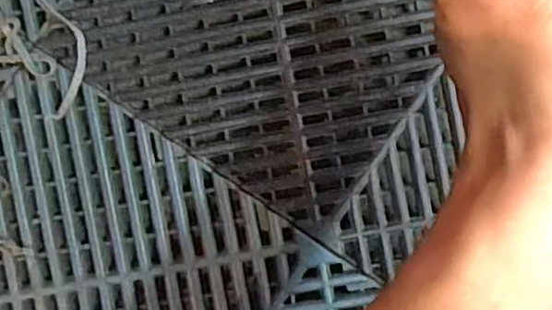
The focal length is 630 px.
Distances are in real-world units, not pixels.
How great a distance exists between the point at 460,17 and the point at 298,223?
199mm

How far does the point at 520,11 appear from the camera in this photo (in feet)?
0.562

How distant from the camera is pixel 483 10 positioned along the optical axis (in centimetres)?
17.9

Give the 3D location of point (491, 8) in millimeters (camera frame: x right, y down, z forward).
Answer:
(60, -41, 177)

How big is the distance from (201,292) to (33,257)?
0.101 m

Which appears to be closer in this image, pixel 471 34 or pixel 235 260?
pixel 471 34

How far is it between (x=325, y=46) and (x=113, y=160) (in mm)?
140

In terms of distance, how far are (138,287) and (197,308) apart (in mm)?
37

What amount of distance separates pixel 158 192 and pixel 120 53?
0.085 meters

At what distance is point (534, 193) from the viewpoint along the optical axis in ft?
0.575

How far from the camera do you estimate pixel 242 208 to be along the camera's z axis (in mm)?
367

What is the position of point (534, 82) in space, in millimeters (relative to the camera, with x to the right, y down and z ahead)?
(69, -19, 170)

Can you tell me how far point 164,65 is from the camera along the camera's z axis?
1.210 ft

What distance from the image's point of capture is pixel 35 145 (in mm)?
367

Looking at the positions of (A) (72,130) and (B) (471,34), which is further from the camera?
(A) (72,130)

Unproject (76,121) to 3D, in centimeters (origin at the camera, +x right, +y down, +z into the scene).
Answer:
(-11.7, -2.0, 36.6)

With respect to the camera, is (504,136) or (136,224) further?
(136,224)

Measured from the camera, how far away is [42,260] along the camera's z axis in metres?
0.372

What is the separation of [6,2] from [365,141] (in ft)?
0.732

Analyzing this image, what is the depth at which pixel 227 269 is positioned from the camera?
370 millimetres

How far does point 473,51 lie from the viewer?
7.26 inches
